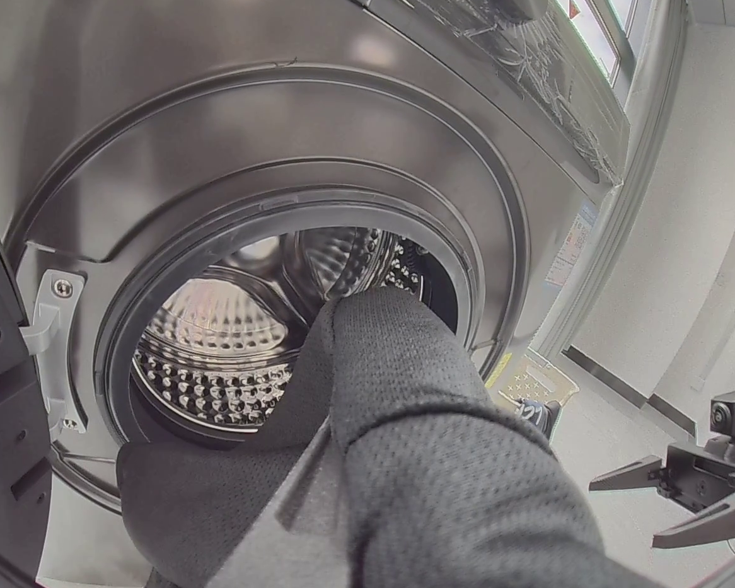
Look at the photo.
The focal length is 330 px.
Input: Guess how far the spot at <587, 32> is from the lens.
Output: about 44.8in
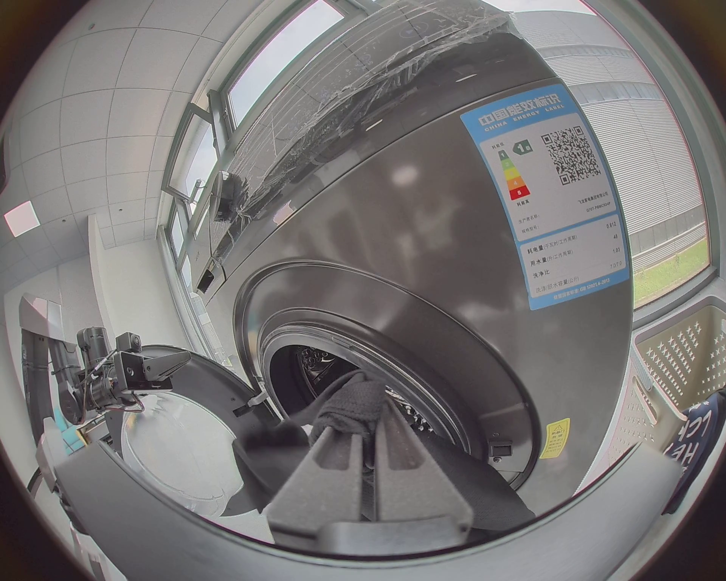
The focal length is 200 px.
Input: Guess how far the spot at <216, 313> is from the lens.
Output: about 12.6in
